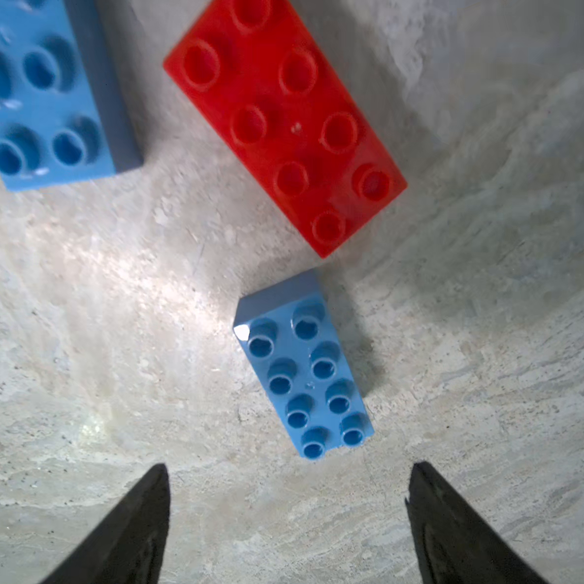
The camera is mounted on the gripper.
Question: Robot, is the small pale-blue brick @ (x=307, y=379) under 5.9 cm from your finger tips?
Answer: Yep

